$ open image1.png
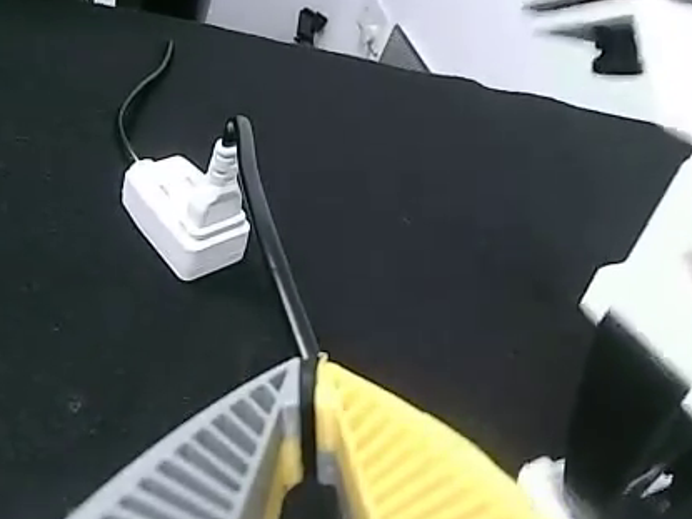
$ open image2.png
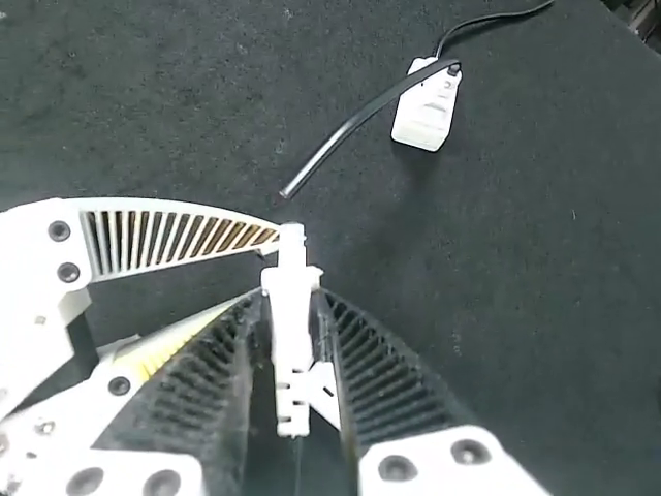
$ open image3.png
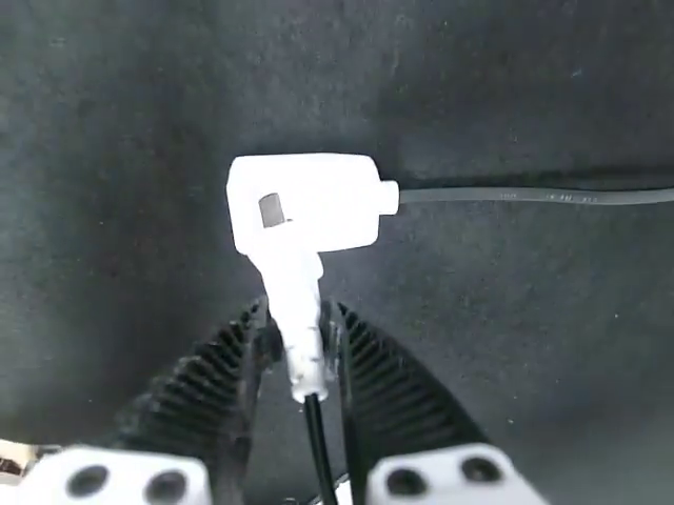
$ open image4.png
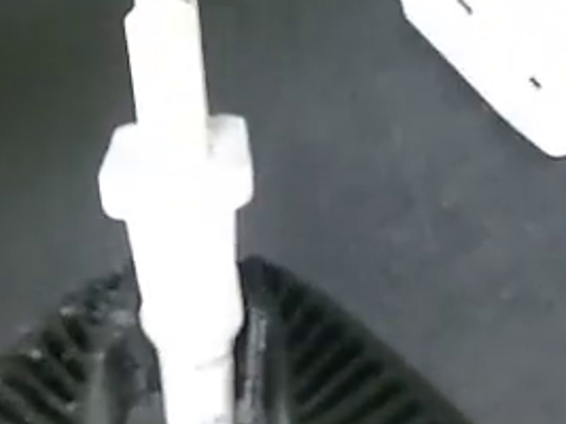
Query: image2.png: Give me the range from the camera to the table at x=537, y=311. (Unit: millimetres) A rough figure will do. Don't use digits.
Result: two hundred fifty-one millimetres
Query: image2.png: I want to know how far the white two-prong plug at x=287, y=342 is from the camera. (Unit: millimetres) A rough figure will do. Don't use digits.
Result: one hundred nineteen millimetres
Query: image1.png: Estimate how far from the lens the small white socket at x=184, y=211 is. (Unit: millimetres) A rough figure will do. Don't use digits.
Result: two hundred seventy-two millimetres
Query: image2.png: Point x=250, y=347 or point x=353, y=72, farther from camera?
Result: point x=353, y=72
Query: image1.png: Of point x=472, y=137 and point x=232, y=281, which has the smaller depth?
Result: point x=232, y=281
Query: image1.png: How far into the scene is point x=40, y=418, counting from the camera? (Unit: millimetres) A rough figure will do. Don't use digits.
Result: two hundred twenty millimetres
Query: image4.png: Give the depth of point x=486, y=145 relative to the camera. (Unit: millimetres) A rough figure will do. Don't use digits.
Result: two hundred seven millimetres
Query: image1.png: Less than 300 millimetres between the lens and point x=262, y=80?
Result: nope
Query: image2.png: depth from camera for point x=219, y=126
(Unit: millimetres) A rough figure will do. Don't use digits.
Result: two hundred forty-eight millimetres
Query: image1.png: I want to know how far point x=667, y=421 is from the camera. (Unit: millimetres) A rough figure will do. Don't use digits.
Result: one hundred fifty-four millimetres
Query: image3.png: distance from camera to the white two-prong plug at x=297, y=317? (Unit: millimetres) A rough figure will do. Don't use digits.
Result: one hundred twenty-eight millimetres
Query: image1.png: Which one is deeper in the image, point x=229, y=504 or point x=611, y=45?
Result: point x=611, y=45
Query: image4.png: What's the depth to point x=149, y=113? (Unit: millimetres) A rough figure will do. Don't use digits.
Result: one hundred fourteen millimetres
